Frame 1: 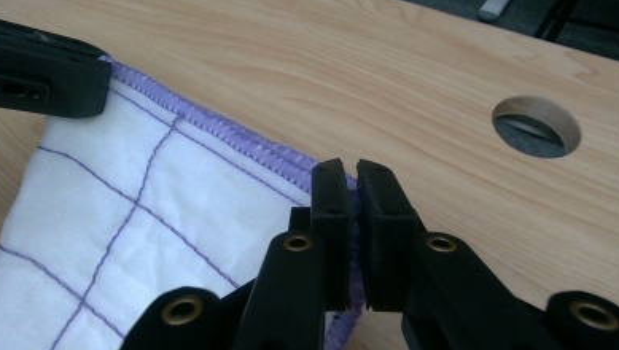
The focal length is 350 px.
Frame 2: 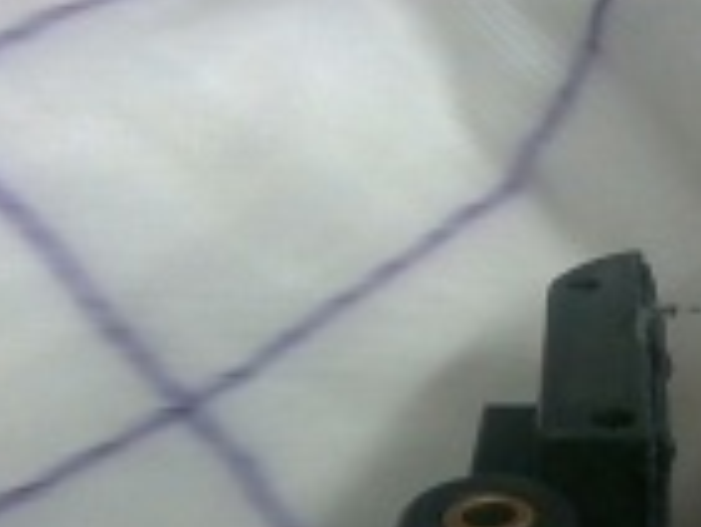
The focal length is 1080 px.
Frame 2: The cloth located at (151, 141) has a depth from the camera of 11cm.
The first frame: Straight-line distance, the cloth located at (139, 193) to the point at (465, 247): 11cm.
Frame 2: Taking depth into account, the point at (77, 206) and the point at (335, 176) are 3cm apart.
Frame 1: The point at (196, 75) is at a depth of 25cm.
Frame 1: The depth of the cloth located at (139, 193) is 12cm.
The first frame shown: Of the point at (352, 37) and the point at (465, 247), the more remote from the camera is the point at (352, 37).
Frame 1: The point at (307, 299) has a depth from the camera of 6cm.
